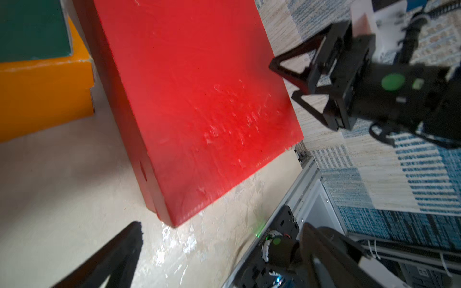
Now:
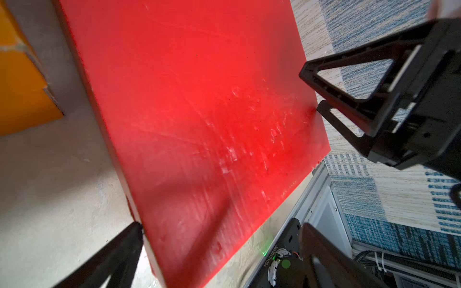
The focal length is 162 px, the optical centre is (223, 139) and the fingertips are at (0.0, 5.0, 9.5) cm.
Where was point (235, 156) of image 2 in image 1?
[217, 132]
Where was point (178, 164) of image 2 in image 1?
[175, 132]
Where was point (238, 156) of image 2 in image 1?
[219, 133]
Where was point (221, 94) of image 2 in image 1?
[206, 89]
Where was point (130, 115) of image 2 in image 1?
[145, 100]
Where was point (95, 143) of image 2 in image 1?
[116, 134]
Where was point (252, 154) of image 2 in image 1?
[231, 133]
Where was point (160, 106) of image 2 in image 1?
[164, 96]
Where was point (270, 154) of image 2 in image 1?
[247, 134]
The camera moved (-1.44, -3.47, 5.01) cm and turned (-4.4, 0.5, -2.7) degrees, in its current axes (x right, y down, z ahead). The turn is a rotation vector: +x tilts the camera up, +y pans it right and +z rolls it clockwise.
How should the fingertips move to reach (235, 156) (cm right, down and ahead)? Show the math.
In image 1: (217, 132)
Lens distortion: small
Corrected for the turn = (217, 132) rotated by (4.4, -0.5, 2.7) degrees = (216, 119)
Shift in y = 119 - 156 = -37 px
Pixels from centre = 119 - 139 = -20 px
Depth = (focal length * move down - pixels from centre * move ahead) / shift = (162 * (-3.47) - (-20) * 5.01) / (-37) = (-562.14 - (-100.2)) / (-37) = -461.94 / (-37) = 12.5 cm
Right of the camera = (x - centre x) * depth / focal length = (235 - 223) * 12.5 / 162 = 0.9 cm
Down from the camera = (y - centre y) * depth / focal length = (156 - 139) * 12.5 / 162 = 1.3 cm
Offset = (right, down, depth) - fingertips = (0.9, 1.3, 12.5) - (0.0, 5.0, 9.5) = (0.9, -3.7, 3.0) cm
Would the fingertips close on that exact spot? no
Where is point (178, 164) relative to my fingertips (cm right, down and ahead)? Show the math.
In image 1: (175, 132)
Lens distortion: small
Corrected for the turn = (175, 132) rotated by (4.4, -0.5, 2.7) degrees = (174, 117)
Shift in y = 117 - 164 = -47 px
Pixels from centre = 117 - 139 = -22 px
Depth = (focal length * move down - pixels from centre * move ahead) / shift = (162 * (-3.47) - (-22) * 5.01) / (-47) = (-562.14 - (-110.22)) / (-47) = -451.92 / (-47) = 9.6 cm
Right of the camera = (x - centre x) * depth / focal length = (178 - 223) * 9.6 / 162 = -2.7 cm
Down from the camera = (y - centre y) * depth / focal length = (164 - 139) * 9.6 / 162 = 1.5 cm
Offset = (right, down, depth) - fingertips = (-2.7, 1.5, 9.6) - (0.0, 5.0, 9.5) = (-2.7, -3.5, 0.1) cm
Would the fingertips close on that exact spot? no
